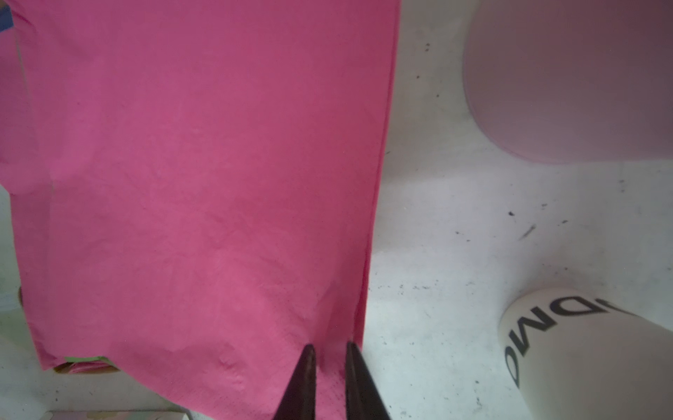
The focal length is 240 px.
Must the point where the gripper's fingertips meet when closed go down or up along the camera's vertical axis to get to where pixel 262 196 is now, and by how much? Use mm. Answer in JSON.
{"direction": "up", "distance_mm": 63}

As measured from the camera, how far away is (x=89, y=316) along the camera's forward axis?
0.531 feet

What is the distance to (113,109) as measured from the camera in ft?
0.487

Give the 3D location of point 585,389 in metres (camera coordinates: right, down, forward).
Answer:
(0.094, 0.058, 0.087)

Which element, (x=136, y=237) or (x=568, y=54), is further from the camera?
(x=136, y=237)

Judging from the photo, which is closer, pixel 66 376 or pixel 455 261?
pixel 455 261

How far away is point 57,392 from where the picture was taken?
0.879ft

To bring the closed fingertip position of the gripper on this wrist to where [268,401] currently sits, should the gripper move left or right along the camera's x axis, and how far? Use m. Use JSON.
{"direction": "left", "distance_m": 0.017}

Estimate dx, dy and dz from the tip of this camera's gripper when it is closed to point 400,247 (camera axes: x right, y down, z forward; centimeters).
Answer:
(4.7, -3.3, 6.5)

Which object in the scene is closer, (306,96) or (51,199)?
(306,96)

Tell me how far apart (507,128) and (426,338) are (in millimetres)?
136

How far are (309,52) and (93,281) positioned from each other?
19.7 cm

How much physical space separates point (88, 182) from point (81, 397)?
0.261m

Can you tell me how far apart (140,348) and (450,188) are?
0.225m

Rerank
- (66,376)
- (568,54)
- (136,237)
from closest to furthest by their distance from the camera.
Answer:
(568,54) < (136,237) < (66,376)

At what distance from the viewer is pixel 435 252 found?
6.15 inches

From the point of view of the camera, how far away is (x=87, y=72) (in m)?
0.149

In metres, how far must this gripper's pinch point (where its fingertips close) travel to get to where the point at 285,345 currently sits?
0.058

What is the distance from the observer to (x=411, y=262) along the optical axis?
0.527 feet

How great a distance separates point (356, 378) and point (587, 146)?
164 millimetres

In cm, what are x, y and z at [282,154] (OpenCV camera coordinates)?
(-2.7, -3.5, 13.5)

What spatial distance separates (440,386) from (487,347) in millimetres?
45

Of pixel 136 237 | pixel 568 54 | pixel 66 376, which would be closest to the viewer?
pixel 568 54

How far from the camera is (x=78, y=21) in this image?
145mm

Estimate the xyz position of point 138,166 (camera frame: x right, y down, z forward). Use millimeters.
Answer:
(-122, -32, 149)

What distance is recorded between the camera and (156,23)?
0.136m

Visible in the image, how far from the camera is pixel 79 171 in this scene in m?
0.157
